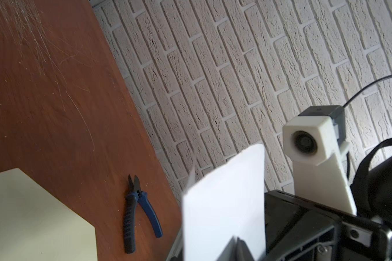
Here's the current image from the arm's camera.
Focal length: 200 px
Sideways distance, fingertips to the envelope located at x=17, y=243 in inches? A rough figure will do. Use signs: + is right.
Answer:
-8
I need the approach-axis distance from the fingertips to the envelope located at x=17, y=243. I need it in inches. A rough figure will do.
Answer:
3
